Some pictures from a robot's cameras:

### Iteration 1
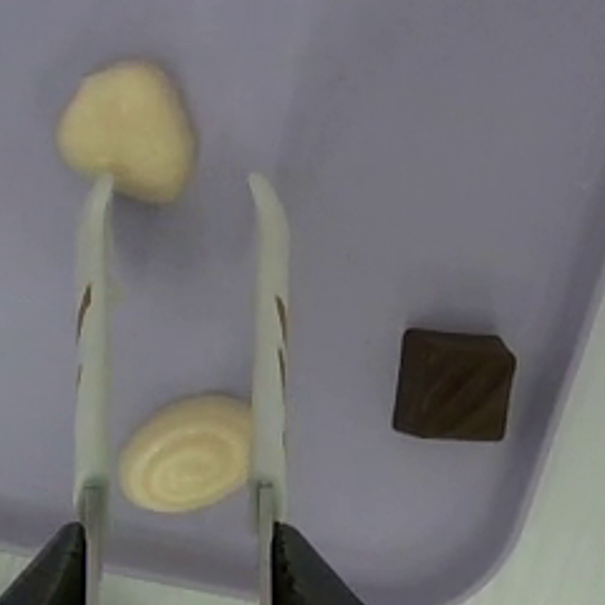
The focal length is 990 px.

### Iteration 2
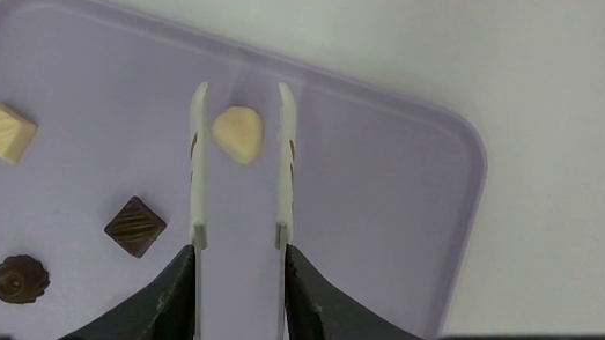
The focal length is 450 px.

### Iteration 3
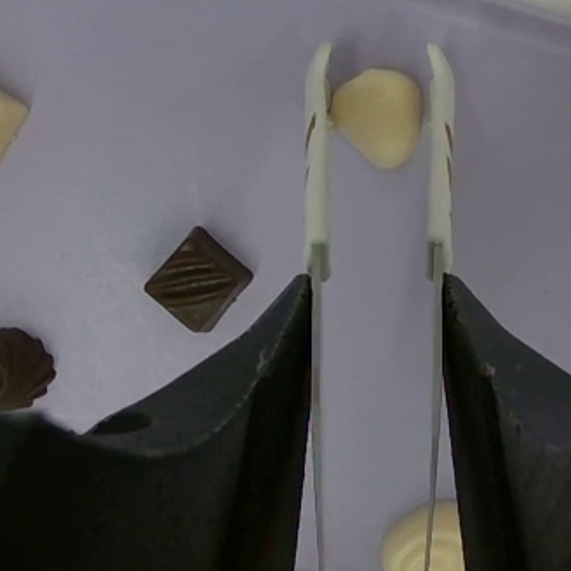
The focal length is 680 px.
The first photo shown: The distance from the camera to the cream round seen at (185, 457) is 244 millimeters.
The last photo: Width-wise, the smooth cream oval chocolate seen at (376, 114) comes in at 30 millimeters.
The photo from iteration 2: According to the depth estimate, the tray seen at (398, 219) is 279 millimeters from the camera.
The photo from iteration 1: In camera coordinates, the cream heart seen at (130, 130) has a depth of 220 millimeters.
